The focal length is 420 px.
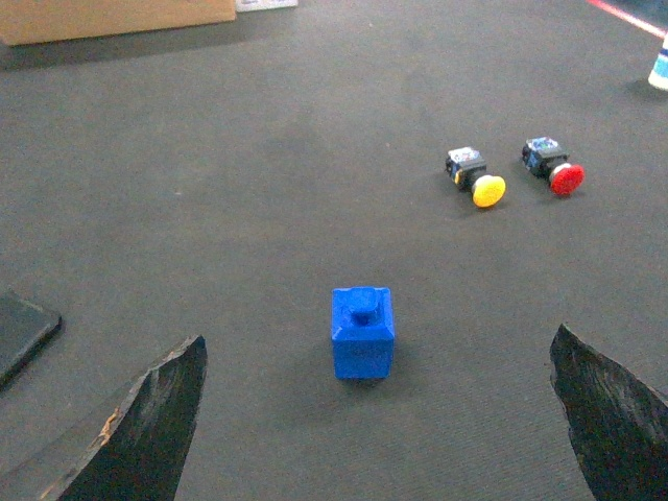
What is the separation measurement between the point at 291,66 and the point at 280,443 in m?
0.665

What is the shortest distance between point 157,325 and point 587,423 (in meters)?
0.396

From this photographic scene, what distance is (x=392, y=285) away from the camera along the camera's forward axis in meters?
0.428

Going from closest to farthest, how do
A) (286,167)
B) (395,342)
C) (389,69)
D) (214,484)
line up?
(214,484), (395,342), (286,167), (389,69)

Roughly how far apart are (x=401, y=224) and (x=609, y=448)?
1.339ft

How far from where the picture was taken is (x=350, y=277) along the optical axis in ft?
1.432

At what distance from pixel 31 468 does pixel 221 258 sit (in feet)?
1.343

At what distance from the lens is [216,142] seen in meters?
0.614

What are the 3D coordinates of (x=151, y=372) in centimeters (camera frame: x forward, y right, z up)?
(8.0, -3.6, -2.1)

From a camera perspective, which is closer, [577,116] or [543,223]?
[543,223]

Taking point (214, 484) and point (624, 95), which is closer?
point (214, 484)

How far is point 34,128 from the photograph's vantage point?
654 millimetres

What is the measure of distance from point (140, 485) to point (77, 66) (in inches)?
37.20

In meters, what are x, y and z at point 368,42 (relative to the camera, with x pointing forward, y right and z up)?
(0.827, 0.051, 0.430)

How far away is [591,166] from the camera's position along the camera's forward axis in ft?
1.771

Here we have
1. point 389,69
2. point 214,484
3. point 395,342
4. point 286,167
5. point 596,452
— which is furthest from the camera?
point 389,69

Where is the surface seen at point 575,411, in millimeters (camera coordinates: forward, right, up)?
(93, 51, -34)

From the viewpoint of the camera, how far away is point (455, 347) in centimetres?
38.1

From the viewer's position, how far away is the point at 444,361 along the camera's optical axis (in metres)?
0.372

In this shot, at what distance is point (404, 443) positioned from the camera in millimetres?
329

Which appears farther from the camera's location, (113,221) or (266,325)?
(113,221)

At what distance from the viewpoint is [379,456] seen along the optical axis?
0.323m
